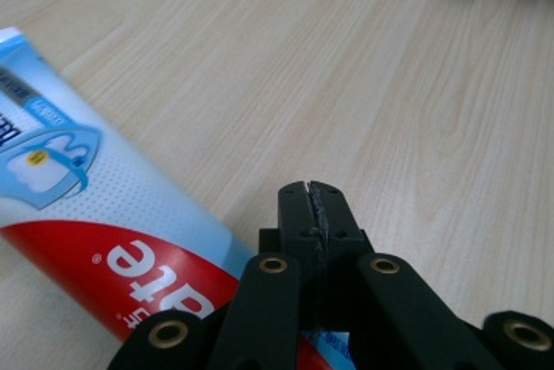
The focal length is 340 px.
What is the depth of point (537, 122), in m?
0.19
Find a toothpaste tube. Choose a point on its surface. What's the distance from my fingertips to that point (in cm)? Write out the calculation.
Where the fingertips would meet: pixel (308, 206), depth: about 11.2 cm
Toothpaste tube: pixel (49, 175), depth: about 9.8 cm
Forward = object depth - fingertip depth = 9.8 - 11.2 = -1.4 cm
Right of the fingertips: about -7.7 cm
Down from the fingertips: about -1.0 cm
Distance = sqrt(forward^2 + right^2 + down^2) = sqrt((-1.4)^2 + (-7.7)^2 + (-1.0)^2) = 7.9 cm
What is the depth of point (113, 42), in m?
0.15
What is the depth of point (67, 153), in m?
0.10
